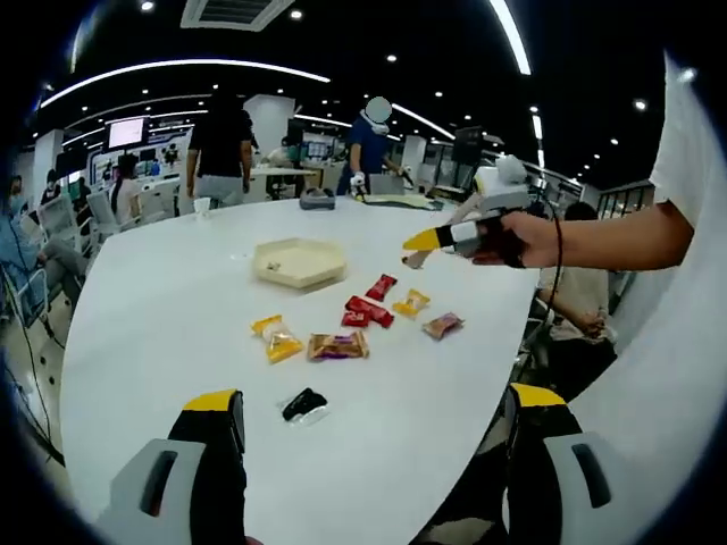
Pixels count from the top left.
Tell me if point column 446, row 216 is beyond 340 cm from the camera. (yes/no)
no
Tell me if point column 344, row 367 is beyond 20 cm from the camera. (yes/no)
yes
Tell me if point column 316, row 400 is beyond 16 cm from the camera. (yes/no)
yes
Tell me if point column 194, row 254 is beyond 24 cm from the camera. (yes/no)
yes
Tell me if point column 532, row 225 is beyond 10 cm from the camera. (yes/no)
yes
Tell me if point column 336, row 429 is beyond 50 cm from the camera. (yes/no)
no
